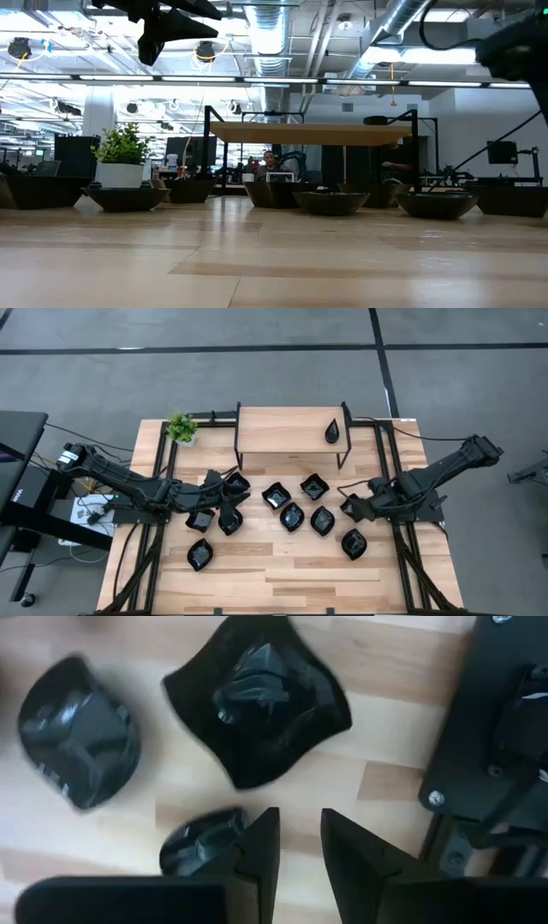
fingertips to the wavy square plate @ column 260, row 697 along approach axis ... 6.5cm
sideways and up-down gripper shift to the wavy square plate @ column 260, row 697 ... Left 1.8cm, then up 3.9cm
